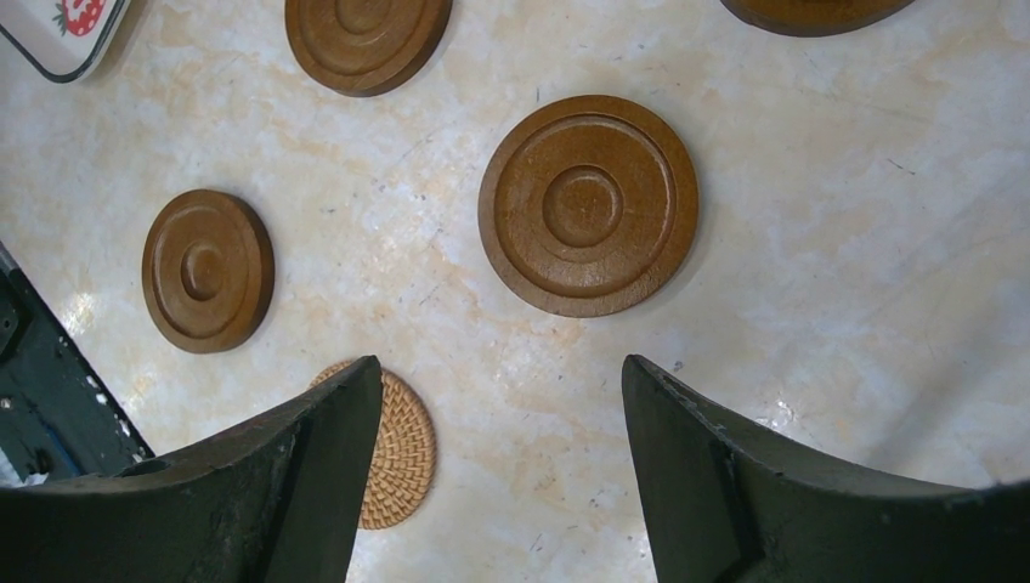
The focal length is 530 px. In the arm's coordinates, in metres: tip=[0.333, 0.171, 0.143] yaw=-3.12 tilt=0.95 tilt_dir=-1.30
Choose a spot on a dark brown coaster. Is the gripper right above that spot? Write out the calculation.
Dark brown coaster: at (588, 193)
Spot straight below the gripper: (585, 344)
Gap right in the picture ≈ 0.004 m
Gap up in the picture ≈ 0.075 m
Picture right, in the arm's axes = (cos(yaw), sin(yaw)) = (cos(-3.12), sin(-3.12)) = (-1.000, -0.022)
Picture up, in the arm's axes = (-sin(yaw), cos(yaw)) = (0.022, -1.000)
Move = gap right · picture right + gap up · picture up = 0.004 · (-1.000, -0.022) + 0.075 · (0.022, -1.000) = (-0.002, -0.075) m
Goal = tip + move = (0.333, 0.171) + (-0.002, -0.075) = (0.331, 0.096) m
Distance to move = √((-0.002)² + (-0.075)²) = 0.075 m
Lined up (within 0.02 m)? 0.075 ≥ 0.02, so no
